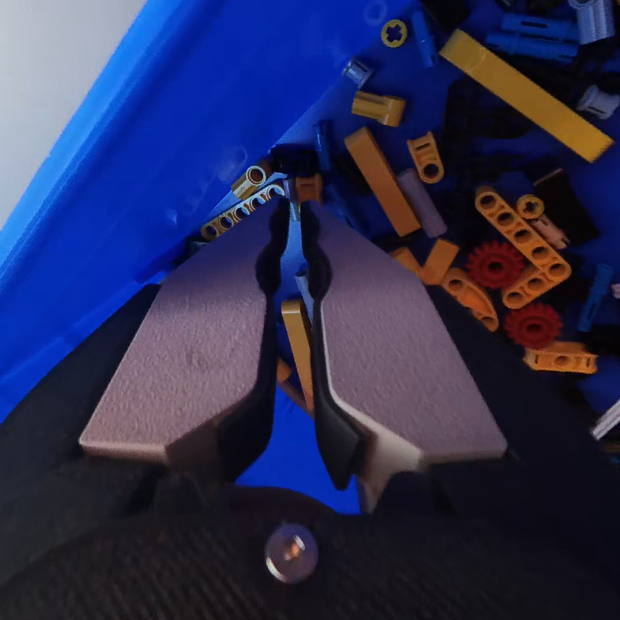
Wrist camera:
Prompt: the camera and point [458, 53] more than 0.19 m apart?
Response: no

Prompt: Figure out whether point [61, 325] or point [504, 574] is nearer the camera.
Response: point [504, 574]

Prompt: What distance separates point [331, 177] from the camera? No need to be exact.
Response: 0.15 m

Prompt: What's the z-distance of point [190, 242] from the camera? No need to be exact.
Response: 0.17 m

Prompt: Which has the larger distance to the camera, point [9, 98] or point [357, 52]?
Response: point [9, 98]

